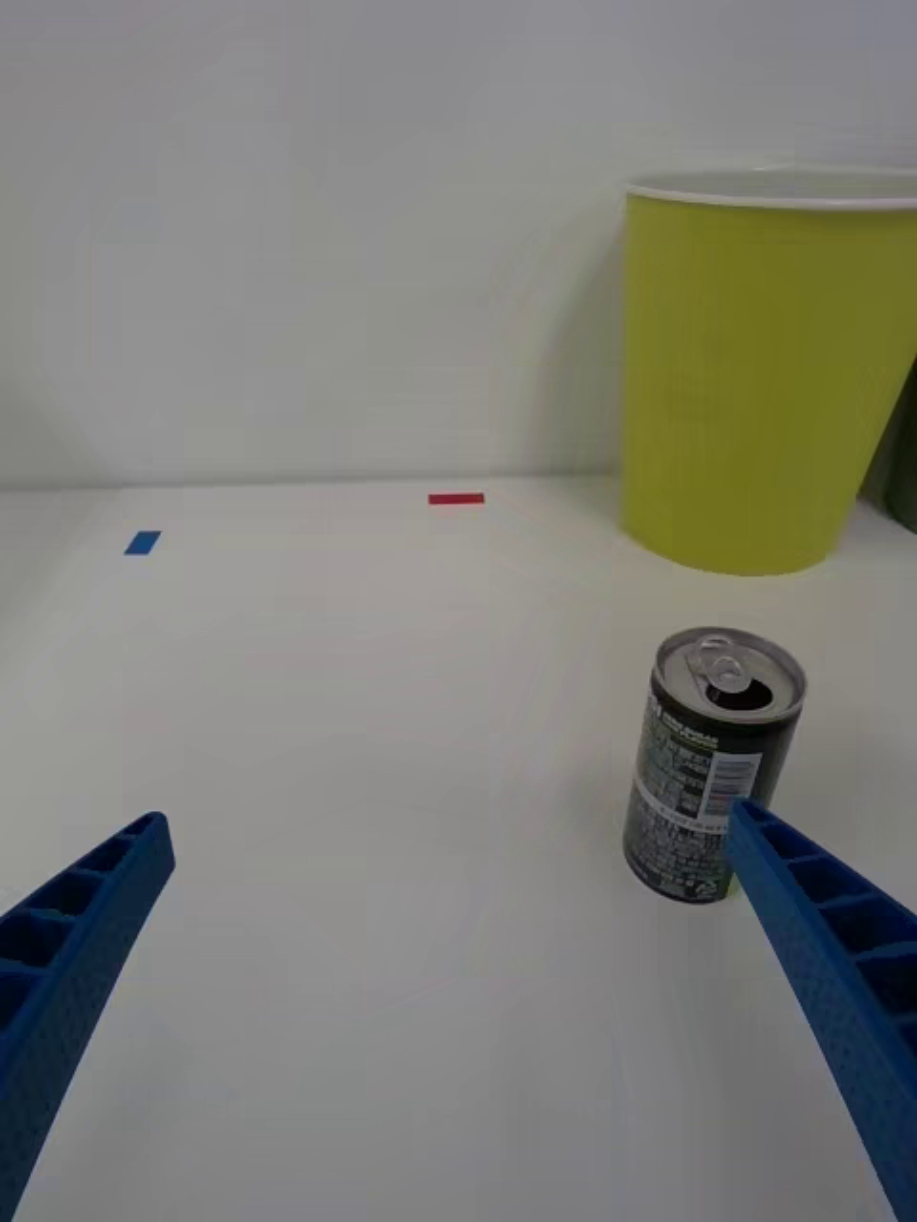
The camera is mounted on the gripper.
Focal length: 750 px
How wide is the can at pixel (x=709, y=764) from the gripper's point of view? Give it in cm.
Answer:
4.9 cm
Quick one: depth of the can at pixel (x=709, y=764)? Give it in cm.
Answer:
25.8 cm
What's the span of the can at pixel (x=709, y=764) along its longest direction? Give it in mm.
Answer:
110 mm
